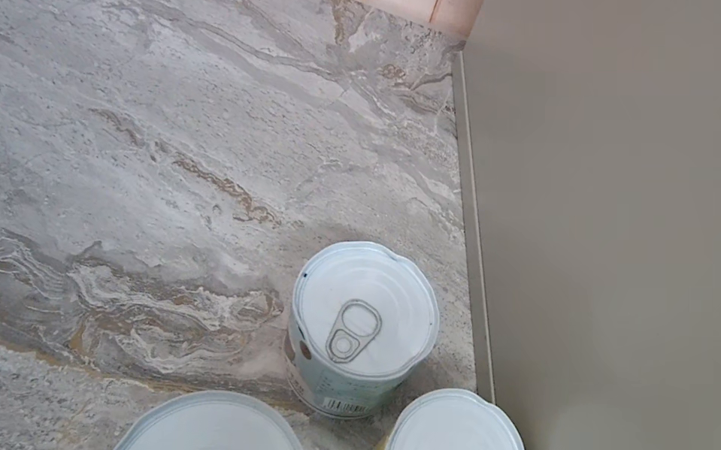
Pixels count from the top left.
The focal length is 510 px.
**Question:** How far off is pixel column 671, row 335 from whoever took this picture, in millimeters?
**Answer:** 164 mm

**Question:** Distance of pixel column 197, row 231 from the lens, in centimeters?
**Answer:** 33.9 cm

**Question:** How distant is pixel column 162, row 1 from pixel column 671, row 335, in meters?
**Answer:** 0.408 m

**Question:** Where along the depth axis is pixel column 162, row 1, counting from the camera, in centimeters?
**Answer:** 43.6 cm

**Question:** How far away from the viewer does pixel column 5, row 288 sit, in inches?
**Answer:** 11.8 in

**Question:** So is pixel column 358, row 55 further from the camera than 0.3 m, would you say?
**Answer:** Yes

